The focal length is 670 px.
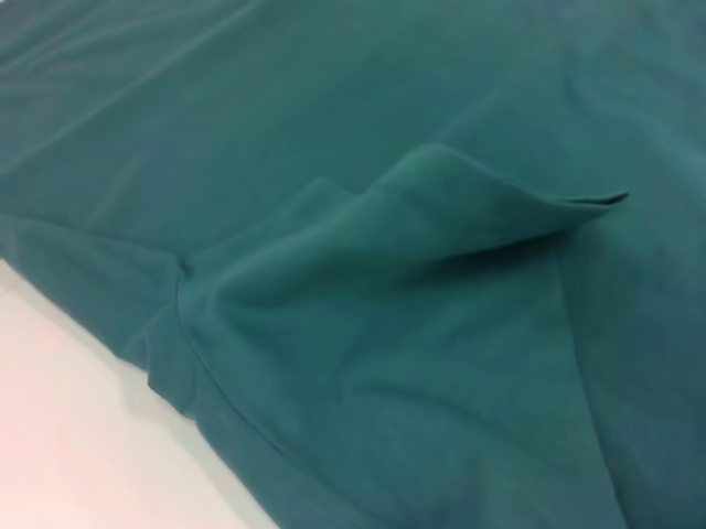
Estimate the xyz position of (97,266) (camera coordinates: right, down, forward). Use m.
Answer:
(-0.120, -0.001, 0.327)

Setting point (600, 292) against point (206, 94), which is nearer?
point (600, 292)

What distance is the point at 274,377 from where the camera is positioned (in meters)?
0.262

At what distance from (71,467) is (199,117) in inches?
8.06

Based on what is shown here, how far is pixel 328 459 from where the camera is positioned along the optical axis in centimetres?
23.7

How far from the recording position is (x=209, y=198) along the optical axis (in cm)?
33.9

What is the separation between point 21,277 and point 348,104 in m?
0.189

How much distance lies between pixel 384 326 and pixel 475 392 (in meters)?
0.046

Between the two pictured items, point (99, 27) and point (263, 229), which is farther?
point (99, 27)

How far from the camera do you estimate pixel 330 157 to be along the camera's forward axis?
336 millimetres

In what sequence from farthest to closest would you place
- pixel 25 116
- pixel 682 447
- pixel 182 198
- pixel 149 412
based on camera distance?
pixel 25 116
pixel 182 198
pixel 149 412
pixel 682 447

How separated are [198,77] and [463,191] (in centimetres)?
22.6

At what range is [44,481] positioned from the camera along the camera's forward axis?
0.263 meters

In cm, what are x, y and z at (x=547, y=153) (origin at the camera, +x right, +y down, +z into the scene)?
(8.9, -5.1, 29.9)

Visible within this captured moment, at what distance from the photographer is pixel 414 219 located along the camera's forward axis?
0.260 meters

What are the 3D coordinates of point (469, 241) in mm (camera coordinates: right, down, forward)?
(48, -10, 263)

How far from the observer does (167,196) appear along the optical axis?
1.141ft

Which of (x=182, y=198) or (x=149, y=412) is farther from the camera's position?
(x=182, y=198)

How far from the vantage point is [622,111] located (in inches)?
11.91

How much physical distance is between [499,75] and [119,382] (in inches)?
9.16

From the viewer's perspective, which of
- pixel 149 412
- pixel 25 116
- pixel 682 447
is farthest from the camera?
pixel 25 116

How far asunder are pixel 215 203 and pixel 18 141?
0.525 feet

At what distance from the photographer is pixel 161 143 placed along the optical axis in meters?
0.377
